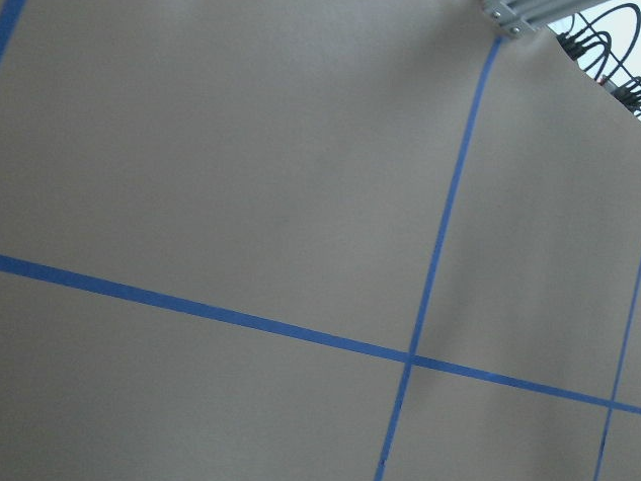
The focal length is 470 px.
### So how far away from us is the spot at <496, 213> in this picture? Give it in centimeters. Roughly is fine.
Approximately 55 cm.

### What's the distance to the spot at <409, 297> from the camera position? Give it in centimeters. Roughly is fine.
Approximately 49 cm.

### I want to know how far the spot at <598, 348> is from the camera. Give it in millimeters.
Approximately 683 mm.

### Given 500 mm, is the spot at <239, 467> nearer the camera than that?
Yes.

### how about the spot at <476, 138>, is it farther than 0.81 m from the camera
No.

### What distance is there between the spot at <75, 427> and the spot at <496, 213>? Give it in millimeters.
Approximately 469 mm.

